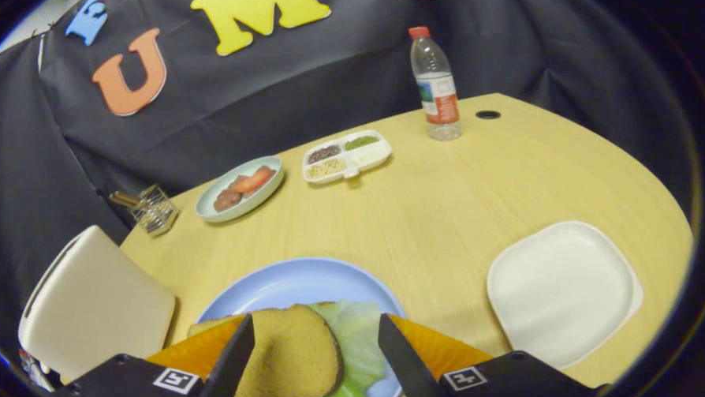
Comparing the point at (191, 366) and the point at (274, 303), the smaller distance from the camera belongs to the point at (191, 366).
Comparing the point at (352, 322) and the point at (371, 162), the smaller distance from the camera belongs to the point at (352, 322).
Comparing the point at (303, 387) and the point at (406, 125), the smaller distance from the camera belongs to the point at (303, 387).
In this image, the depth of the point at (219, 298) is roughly 21.0 cm.
